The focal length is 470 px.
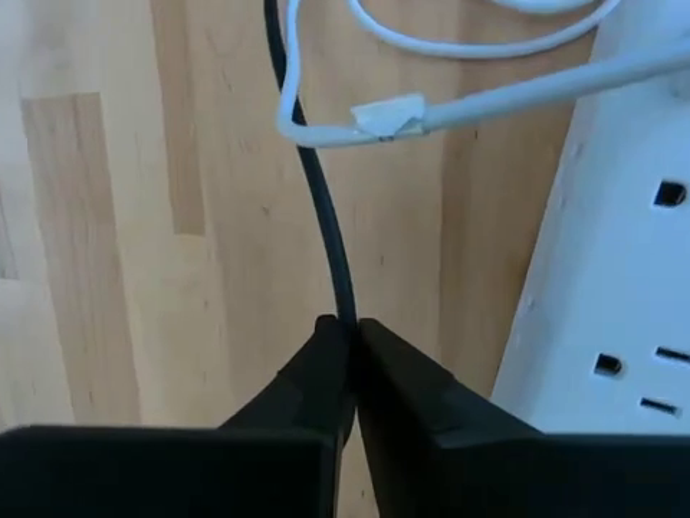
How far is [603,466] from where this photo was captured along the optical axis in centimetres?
3.6

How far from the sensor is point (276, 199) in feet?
0.56

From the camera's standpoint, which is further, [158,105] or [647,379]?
[158,105]

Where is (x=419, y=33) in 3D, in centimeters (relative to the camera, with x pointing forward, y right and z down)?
(14.6, 2.2, -6.9)

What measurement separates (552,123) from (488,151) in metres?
0.02

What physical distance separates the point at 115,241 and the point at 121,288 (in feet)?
0.07

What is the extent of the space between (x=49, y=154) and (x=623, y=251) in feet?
0.69

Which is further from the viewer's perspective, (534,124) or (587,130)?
(534,124)

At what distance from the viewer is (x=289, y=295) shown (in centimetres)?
17.6

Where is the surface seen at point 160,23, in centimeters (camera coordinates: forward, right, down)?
(16.6, -6.8, -8.7)

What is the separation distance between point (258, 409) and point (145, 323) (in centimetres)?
15.3

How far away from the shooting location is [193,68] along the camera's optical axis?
0.547ft

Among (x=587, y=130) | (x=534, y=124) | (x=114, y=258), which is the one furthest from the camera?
(x=114, y=258)

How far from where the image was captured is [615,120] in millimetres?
103

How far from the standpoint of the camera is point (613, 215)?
4.22 inches

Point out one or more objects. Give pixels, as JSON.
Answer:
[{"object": "thin black cord", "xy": [319, 193]}]

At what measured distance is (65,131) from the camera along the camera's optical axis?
7.37 inches

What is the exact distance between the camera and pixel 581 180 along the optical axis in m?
0.11
